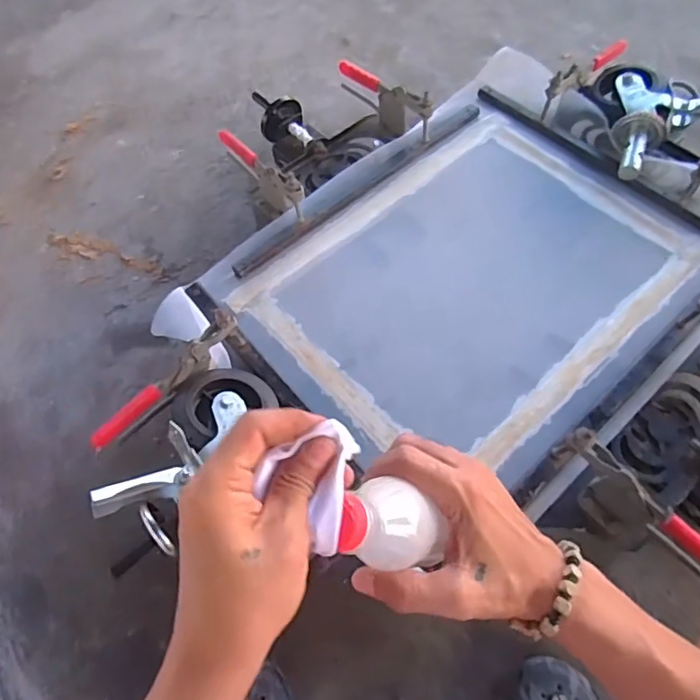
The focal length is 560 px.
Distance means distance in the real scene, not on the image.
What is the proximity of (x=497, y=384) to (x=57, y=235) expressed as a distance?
2.984 feet

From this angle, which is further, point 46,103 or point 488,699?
point 46,103

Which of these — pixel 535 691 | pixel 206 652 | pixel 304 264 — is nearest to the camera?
pixel 206 652

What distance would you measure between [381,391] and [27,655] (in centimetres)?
64.3

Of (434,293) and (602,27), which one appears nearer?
(434,293)

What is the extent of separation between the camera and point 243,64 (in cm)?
138.1

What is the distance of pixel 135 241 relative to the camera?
1115mm

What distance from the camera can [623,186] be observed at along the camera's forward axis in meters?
1.035

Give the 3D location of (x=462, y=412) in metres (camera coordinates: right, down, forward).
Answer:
(0.185, 0.102, 0.947)

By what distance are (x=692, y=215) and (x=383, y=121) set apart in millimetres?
601

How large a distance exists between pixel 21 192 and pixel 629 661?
133.9 cm

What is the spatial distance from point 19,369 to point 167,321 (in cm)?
32.8

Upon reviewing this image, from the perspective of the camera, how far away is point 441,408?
0.959 meters

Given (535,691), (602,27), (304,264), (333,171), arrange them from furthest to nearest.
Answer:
(602,27)
(333,171)
(304,264)
(535,691)

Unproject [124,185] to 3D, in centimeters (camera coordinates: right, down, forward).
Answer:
(-49.0, -35.8, 119.2)

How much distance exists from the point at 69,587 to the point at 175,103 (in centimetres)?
108.7

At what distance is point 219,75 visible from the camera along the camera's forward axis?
4.517 ft

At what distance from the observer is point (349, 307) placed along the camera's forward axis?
42.80 inches

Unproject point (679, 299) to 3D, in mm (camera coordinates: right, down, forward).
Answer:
(539, -85, 932)

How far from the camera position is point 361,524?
0.310 m

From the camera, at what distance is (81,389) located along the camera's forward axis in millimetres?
972

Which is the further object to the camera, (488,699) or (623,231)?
(623,231)

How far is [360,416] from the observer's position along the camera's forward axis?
2.762 ft
